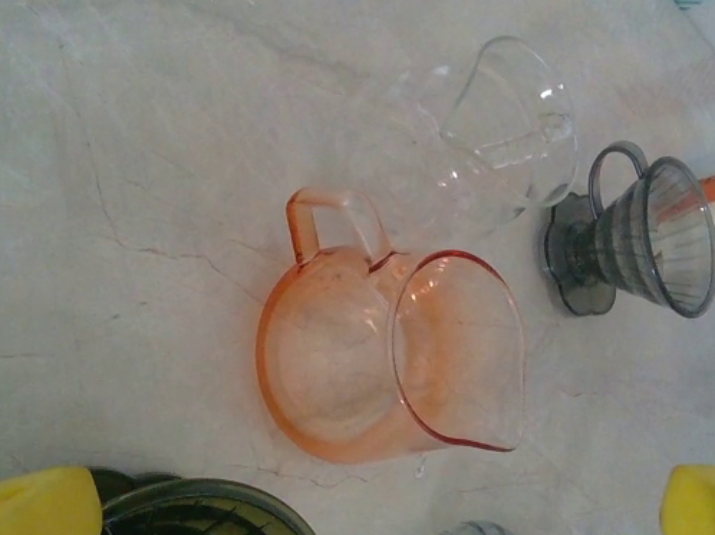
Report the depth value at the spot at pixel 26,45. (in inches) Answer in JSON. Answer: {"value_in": 8.7}
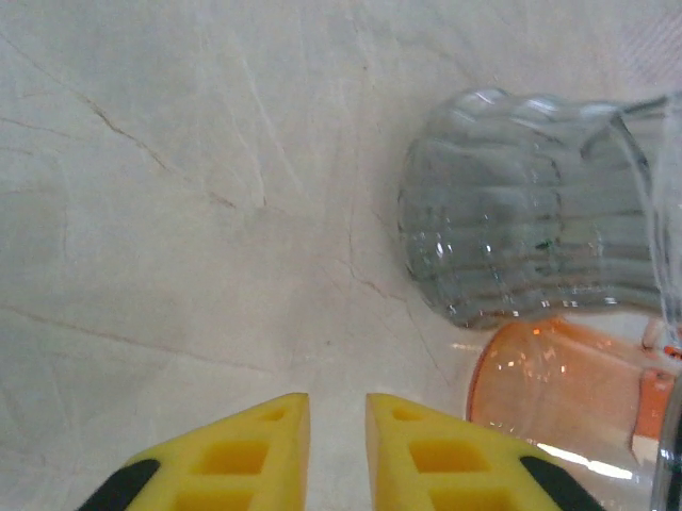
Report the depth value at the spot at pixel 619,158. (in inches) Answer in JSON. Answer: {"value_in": 4.5}
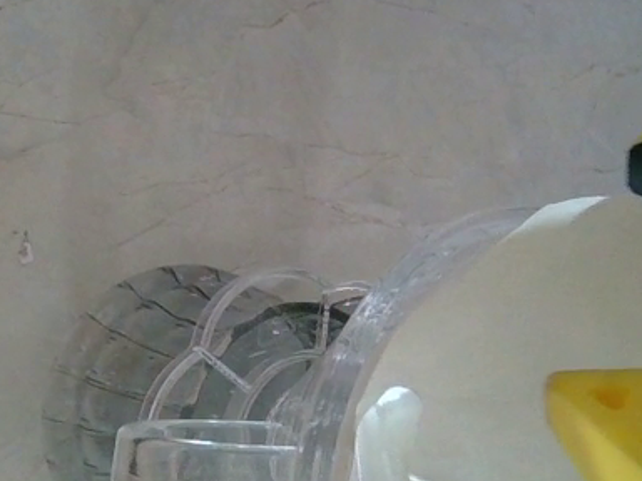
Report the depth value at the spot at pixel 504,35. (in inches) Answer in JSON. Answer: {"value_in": 16.0}
